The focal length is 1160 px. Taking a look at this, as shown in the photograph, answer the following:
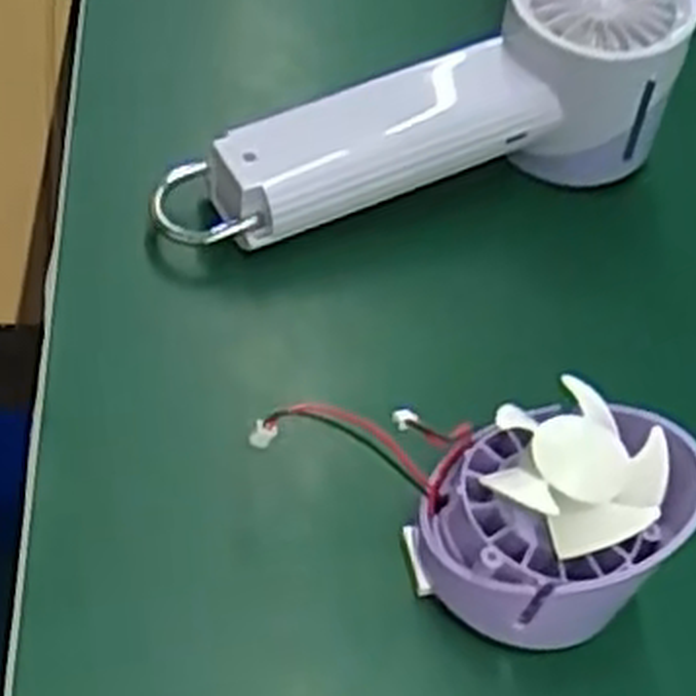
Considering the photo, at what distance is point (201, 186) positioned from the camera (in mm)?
400

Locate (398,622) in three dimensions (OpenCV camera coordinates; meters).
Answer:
(0.014, 0.076, 0.315)

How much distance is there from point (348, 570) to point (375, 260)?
11.6 cm

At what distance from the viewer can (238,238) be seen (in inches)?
14.98

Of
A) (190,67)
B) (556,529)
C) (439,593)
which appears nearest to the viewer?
(556,529)

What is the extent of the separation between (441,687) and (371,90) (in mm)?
206

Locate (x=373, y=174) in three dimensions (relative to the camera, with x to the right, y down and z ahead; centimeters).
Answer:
(0.8, -5.8, 39.6)

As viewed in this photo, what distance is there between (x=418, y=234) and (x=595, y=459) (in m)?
0.133

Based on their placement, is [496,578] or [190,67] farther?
[190,67]

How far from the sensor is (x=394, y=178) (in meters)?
0.400

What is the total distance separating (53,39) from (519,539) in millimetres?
349

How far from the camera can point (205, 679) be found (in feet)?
1.003

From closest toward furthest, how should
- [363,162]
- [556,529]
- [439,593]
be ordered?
[556,529] → [439,593] → [363,162]

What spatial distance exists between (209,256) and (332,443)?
0.080 metres

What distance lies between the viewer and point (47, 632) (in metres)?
0.314

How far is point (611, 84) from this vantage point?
39.9cm

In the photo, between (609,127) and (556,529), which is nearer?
(556,529)

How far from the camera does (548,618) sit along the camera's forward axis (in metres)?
0.299

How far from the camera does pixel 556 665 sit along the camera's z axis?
1.028 ft

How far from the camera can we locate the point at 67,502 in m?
0.334

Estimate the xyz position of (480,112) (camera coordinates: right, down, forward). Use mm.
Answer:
(45, -79, 402)

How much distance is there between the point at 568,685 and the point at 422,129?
0.621 ft

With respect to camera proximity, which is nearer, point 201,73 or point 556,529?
point 556,529
